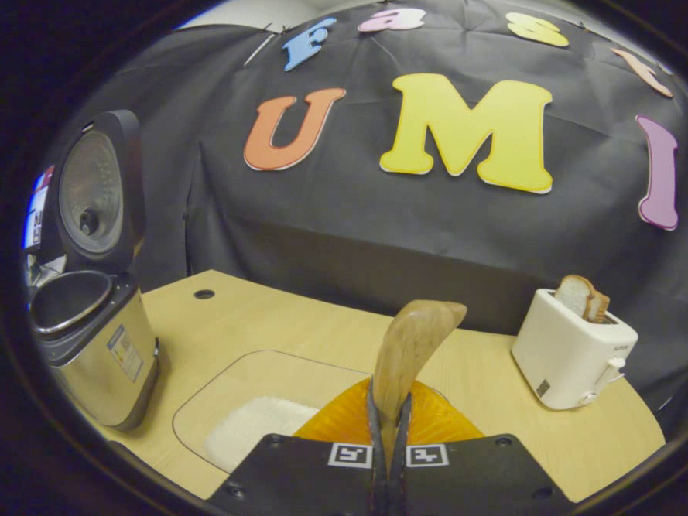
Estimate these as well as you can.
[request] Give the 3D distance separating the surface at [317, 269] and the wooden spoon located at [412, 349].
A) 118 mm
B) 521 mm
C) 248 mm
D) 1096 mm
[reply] B
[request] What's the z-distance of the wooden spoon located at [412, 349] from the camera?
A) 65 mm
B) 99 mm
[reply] B
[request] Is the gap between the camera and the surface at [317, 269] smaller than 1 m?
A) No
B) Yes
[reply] B
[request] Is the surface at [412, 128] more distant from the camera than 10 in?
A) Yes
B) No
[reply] A
